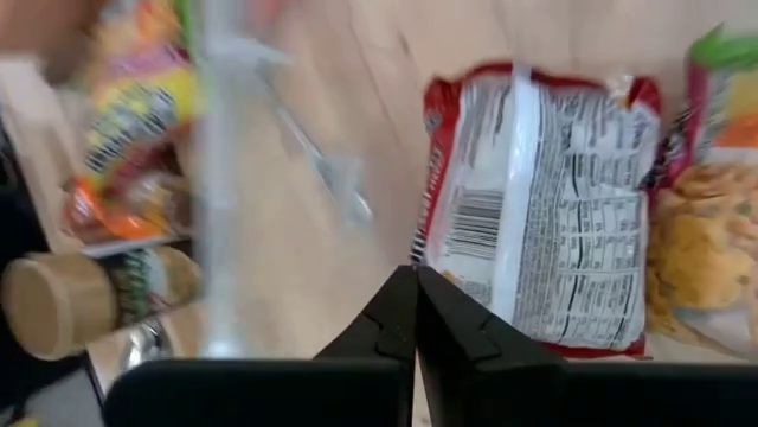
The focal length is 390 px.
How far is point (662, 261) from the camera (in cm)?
14.8
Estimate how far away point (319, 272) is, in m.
0.27
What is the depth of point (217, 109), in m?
0.29
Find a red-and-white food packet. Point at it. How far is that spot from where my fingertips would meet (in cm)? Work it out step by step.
Where the fingertips would meet: at (418, 282), depth ≈ 10.9 cm
Red-and-white food packet: at (533, 231), depth ≈ 15.4 cm
Forward = object depth − fingertip depth = 15.4 − 10.9 = 4.5 cm
Right of the fingertips ≈ 5.1 cm
Down from the fingertips ≈ -1.2 cm
Total distance = √(forward² + right² + down²) = √(4.5² + 5.1² + (-1.2)²) = 6.9 cm
